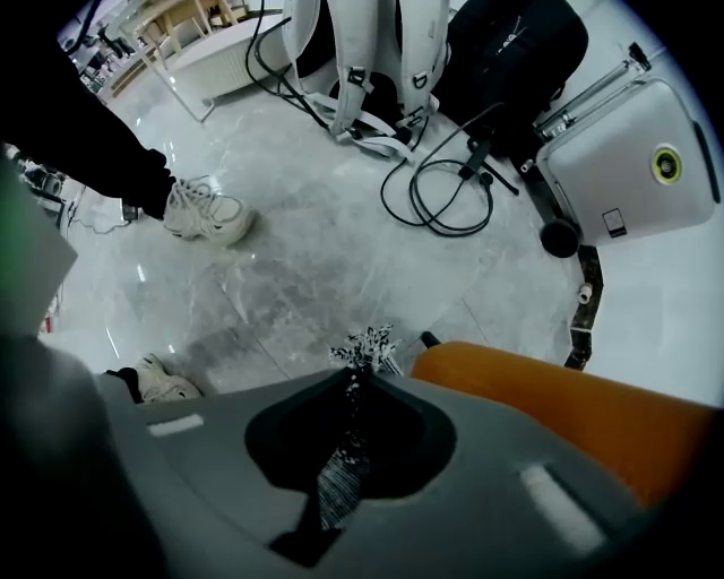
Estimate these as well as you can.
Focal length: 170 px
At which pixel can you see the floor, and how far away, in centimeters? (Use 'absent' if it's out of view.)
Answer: x=295, y=261, 34.1 centimetres
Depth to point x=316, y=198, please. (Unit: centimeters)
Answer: 35.2
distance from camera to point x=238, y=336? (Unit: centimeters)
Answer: 32.4
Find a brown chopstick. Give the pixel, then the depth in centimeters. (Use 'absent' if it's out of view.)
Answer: absent
